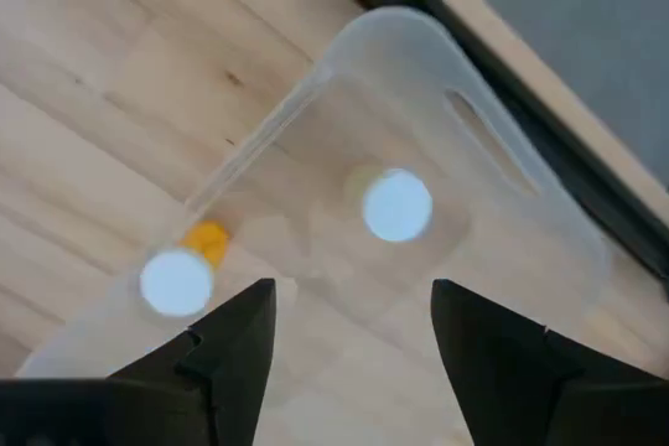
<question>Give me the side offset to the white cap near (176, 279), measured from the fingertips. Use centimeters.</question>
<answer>6.7 cm left.</answer>
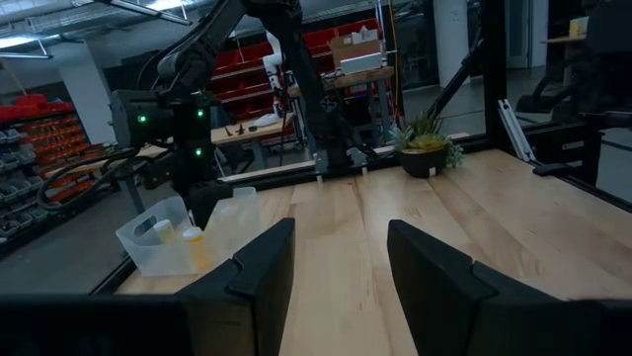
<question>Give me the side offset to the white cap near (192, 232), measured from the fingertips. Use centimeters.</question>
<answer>19.5 cm left.</answer>
